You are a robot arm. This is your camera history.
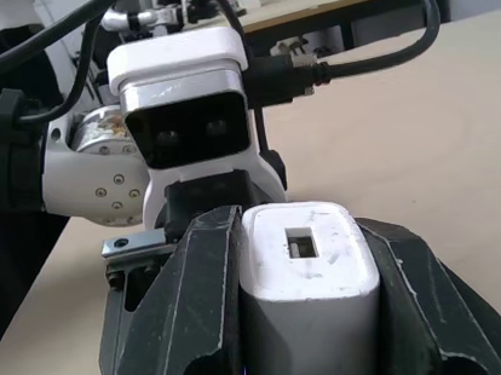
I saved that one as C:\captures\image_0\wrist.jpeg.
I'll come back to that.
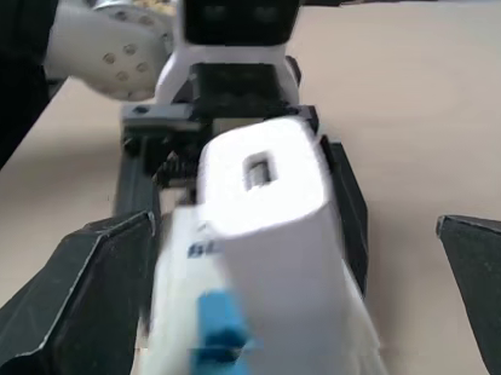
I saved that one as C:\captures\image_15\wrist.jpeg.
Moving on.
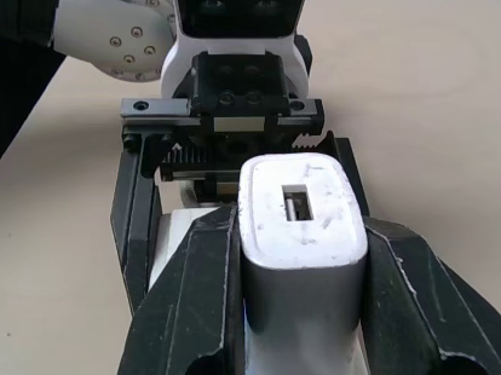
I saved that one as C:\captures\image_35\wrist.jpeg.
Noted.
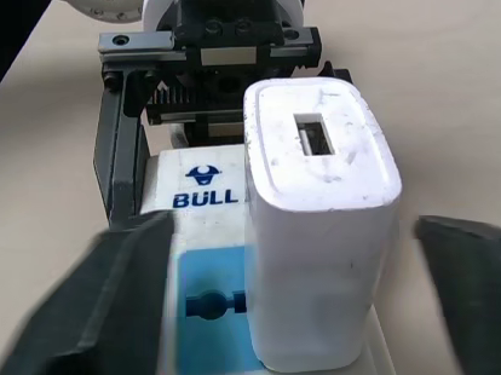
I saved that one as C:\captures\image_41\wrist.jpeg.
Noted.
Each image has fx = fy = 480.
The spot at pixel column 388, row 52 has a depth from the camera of 27.5 cm.
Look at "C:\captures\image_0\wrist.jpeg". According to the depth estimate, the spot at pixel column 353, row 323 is 7.2 cm from the camera.
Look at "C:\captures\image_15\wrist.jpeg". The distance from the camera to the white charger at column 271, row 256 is 9.5 cm.
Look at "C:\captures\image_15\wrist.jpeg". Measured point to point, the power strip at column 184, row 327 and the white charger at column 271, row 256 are 5.1 cm apart.
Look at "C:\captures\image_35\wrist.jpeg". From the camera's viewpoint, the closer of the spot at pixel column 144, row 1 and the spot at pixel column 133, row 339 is the spot at pixel column 133, row 339.
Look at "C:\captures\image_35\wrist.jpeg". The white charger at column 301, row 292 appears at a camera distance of 8.3 cm.
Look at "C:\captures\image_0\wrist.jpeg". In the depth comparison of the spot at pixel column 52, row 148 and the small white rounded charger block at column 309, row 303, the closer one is the small white rounded charger block at column 309, row 303.
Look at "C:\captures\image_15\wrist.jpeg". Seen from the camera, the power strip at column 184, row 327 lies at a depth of 13.3 cm.
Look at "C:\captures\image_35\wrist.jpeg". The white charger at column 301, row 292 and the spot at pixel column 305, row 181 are 2.3 cm apart.
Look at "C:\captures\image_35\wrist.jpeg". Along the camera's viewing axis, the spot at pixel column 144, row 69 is 24.8 cm out.
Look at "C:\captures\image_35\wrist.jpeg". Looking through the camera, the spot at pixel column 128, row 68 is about 24.7 cm away.
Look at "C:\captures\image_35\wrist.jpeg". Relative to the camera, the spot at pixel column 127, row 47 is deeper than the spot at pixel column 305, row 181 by 14.1 cm.
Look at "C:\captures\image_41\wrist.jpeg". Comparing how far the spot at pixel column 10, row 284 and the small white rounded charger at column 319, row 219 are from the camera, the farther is the spot at pixel column 10, row 284.
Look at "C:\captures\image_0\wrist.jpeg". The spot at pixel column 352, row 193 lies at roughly 31.3 cm from the camera.
